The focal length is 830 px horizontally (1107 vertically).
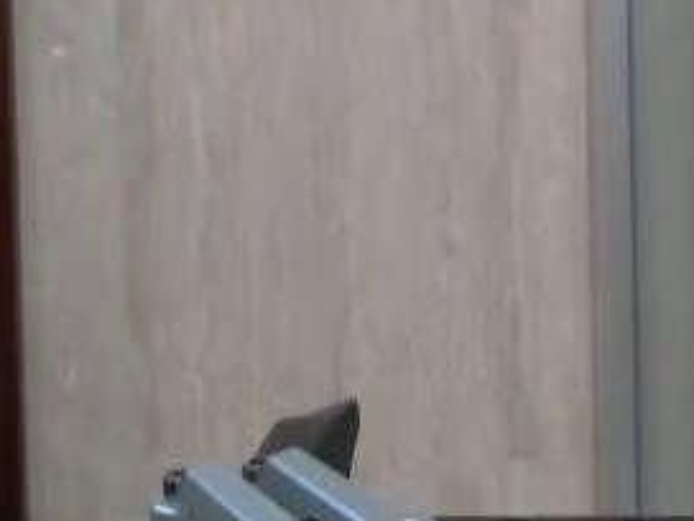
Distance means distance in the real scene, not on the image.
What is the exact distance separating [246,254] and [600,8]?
0.36 m

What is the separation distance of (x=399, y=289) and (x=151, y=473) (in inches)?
9.26

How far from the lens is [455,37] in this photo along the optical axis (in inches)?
29.41

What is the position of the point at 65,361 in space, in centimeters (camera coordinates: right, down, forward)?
(-22.2, 5.9, 74.0)

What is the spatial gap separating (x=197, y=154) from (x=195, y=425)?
0.17 metres

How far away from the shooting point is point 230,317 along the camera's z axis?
74.9cm

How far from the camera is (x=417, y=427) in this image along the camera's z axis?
0.77 meters

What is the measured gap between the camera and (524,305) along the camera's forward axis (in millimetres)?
772

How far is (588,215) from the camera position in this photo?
77.2cm

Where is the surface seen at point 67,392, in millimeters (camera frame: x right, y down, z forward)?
(-220, 77, 742)

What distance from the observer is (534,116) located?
0.76 m

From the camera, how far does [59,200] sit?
0.73 m

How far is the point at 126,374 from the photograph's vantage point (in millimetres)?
745

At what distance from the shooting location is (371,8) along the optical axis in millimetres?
739

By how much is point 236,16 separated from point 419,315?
25.4 centimetres

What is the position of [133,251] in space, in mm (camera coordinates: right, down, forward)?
(-171, -8, 738)

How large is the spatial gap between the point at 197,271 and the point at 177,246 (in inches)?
0.91

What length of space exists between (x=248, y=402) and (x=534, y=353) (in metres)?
0.26
